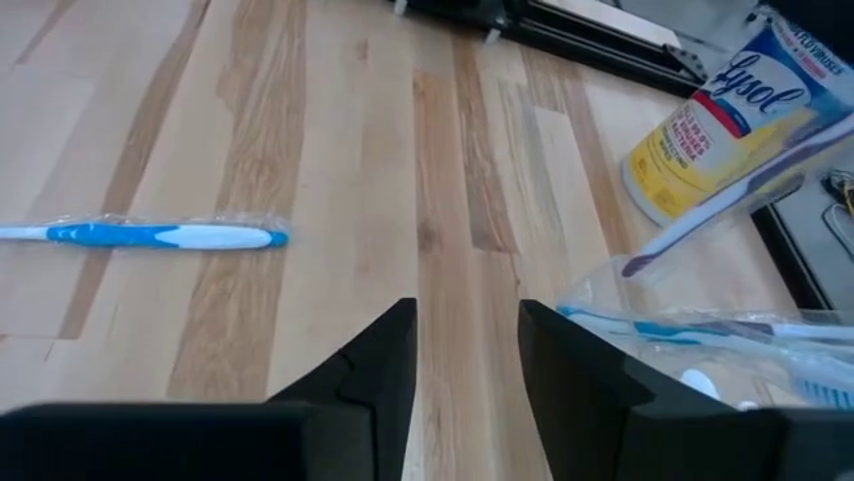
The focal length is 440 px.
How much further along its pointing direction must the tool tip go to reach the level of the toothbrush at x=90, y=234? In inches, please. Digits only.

4.7

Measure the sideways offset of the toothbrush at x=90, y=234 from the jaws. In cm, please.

19.0 left

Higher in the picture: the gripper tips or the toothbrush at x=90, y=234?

the toothbrush at x=90, y=234

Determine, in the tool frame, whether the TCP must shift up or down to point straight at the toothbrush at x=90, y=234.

down

